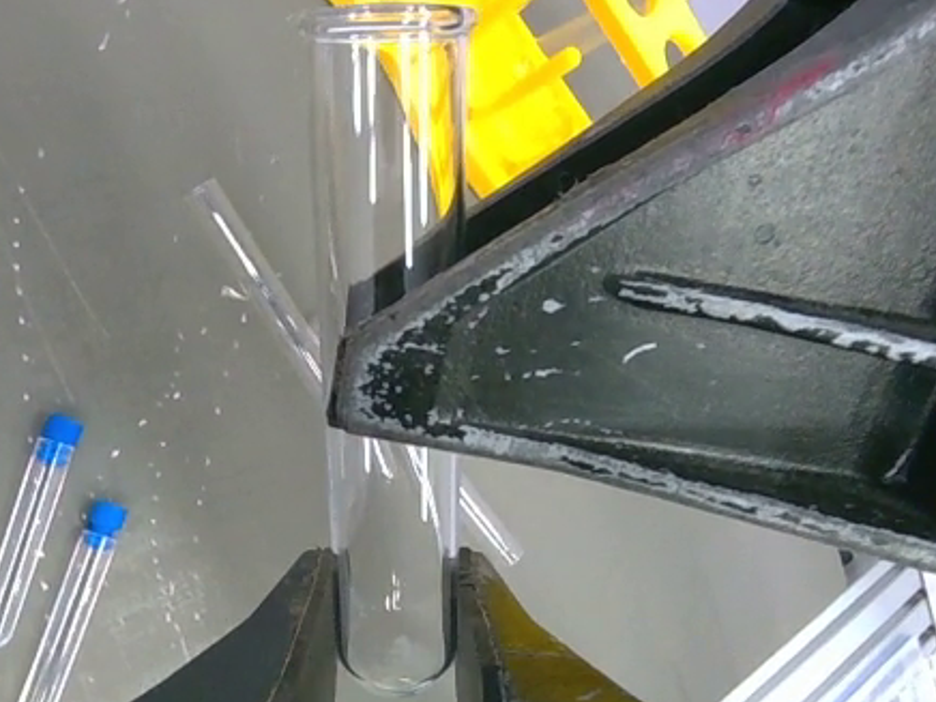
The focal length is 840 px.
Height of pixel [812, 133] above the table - 28 centimetres
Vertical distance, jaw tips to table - 20 centimetres
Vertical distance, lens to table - 33 centimetres
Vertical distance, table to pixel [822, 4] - 27 centimetres
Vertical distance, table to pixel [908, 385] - 28 centimetres
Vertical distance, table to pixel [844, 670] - 0 centimetres
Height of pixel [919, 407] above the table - 28 centimetres
